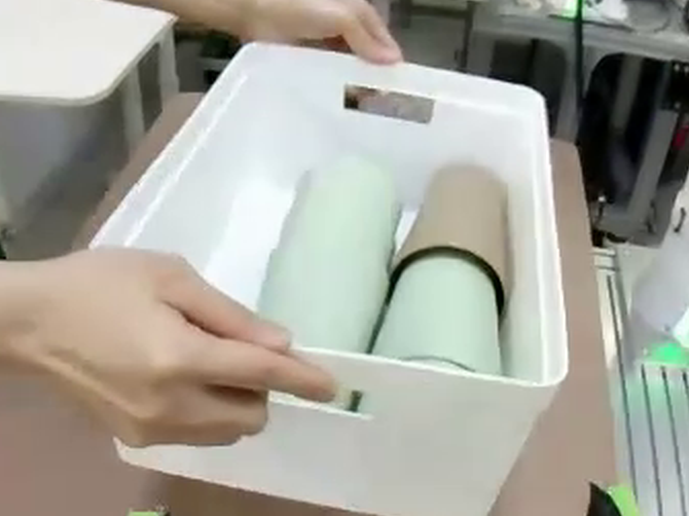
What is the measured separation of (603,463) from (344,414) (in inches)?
14.16

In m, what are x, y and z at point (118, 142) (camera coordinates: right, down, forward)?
(-0.864, -0.449, 2.763)

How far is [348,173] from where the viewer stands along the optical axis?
596 mm

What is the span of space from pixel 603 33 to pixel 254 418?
1.818 meters

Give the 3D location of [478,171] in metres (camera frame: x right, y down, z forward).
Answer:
(0.110, -0.071, 0.608)

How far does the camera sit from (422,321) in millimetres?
449

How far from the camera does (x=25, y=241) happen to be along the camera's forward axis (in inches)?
90.01

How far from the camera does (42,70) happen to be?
3.913 feet

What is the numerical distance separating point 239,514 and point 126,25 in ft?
3.432

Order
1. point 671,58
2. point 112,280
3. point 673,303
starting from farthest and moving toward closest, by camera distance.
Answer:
point 671,58 → point 673,303 → point 112,280

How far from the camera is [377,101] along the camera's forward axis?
2.038ft

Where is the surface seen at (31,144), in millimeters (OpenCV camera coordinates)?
(-1035, -386, 2323)

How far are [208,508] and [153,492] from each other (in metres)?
0.051

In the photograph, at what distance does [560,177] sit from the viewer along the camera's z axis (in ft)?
3.248

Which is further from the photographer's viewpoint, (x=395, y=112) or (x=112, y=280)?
(x=395, y=112)

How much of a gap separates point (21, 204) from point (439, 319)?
2.181 meters

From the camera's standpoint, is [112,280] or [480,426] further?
[480,426]

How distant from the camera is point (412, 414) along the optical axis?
37.7cm

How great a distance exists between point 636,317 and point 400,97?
0.549 meters

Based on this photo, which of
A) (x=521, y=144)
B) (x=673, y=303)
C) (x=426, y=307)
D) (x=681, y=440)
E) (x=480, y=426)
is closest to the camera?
(x=480, y=426)

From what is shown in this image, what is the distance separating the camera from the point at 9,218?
2.249 m

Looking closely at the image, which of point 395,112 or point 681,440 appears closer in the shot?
point 395,112

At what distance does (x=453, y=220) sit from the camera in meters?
0.536
